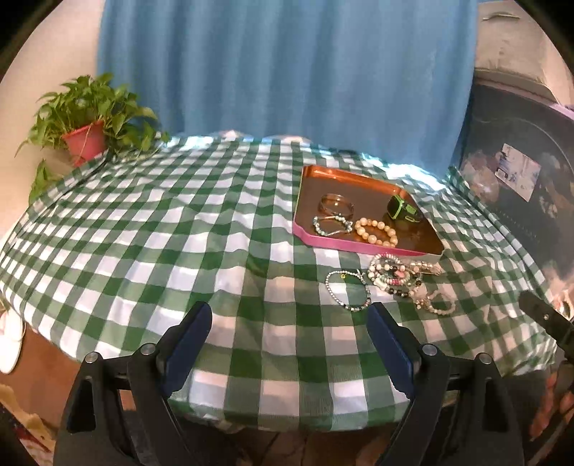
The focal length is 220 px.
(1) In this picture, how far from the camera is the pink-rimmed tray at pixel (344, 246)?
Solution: Looks like 28.4 centimetres.
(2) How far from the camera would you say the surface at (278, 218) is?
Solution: About 31.7 centimetres.
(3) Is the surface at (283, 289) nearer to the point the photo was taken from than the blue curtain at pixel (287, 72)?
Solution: Yes.
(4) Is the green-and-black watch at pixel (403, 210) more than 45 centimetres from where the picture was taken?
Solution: No.
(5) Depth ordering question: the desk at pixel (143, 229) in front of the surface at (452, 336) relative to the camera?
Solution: No.
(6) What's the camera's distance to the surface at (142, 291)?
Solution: 20.0 centimetres or so.
